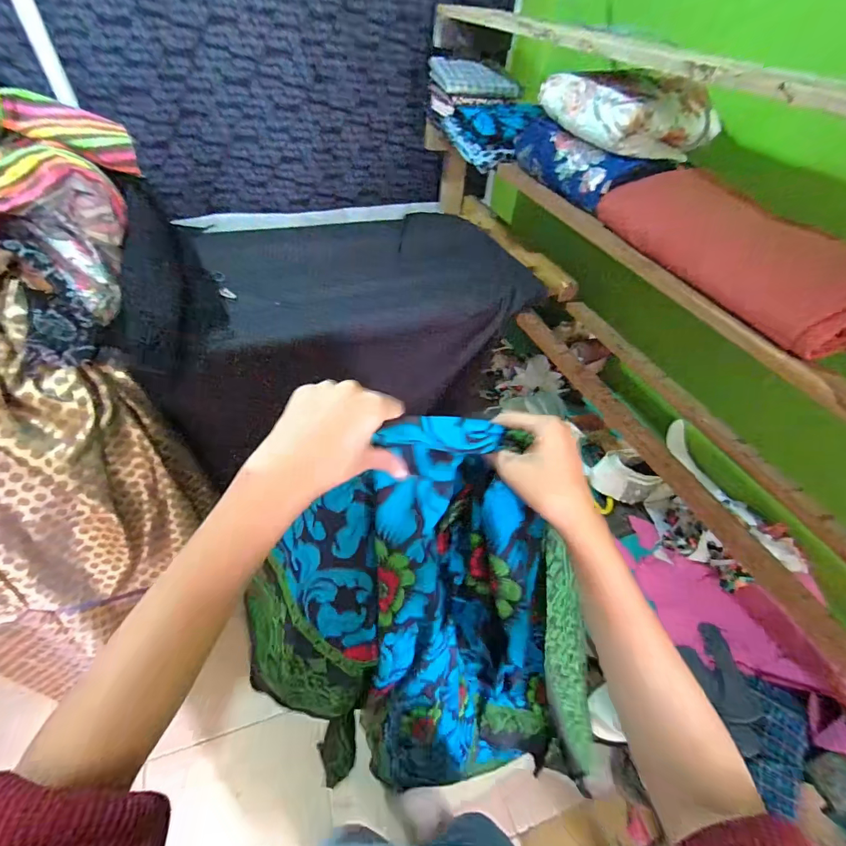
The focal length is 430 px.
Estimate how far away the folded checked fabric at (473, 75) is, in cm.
100.7
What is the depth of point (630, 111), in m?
0.709
